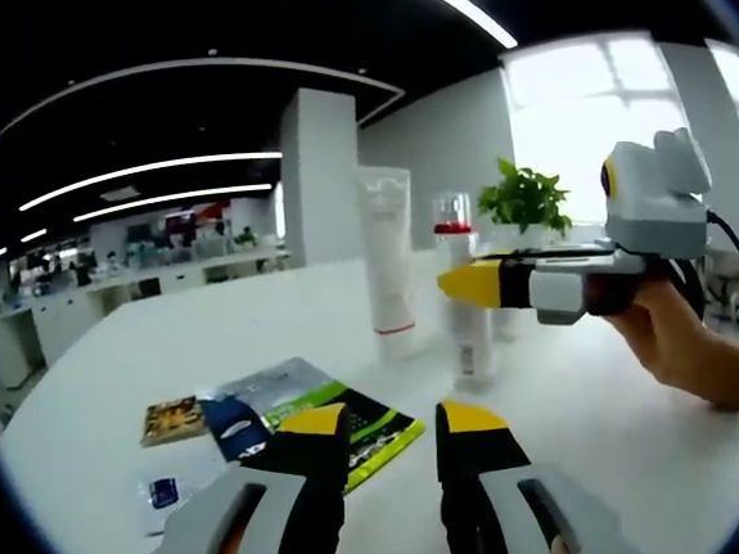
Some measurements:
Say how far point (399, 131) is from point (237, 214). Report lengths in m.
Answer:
3.23
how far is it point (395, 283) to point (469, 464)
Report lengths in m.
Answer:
0.19
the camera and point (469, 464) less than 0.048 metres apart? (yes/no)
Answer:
No.
